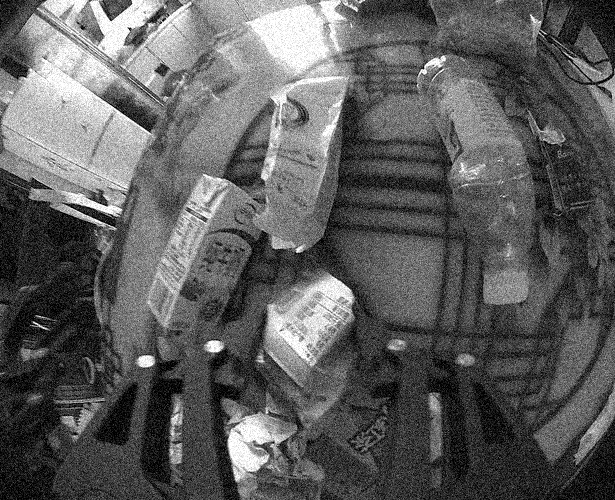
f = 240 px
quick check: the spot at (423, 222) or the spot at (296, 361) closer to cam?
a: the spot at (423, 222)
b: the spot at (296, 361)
b
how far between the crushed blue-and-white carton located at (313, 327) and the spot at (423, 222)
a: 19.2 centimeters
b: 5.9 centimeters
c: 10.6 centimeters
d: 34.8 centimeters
c
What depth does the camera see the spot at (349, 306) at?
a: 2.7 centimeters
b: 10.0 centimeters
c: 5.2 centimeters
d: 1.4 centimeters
b
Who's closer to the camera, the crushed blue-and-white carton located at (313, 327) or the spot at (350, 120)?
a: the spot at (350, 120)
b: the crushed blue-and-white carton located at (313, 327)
b
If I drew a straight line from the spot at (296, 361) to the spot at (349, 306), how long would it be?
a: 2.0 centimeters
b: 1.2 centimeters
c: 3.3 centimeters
c
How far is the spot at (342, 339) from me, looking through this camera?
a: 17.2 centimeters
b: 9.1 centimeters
b
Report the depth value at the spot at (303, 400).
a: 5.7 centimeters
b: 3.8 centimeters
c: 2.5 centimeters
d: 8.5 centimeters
d
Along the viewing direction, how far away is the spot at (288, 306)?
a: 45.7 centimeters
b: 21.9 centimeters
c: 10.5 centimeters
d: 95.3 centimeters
c
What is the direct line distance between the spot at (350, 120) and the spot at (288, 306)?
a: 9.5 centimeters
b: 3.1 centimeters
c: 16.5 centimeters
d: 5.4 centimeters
c
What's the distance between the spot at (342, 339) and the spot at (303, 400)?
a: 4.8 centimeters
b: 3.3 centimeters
b
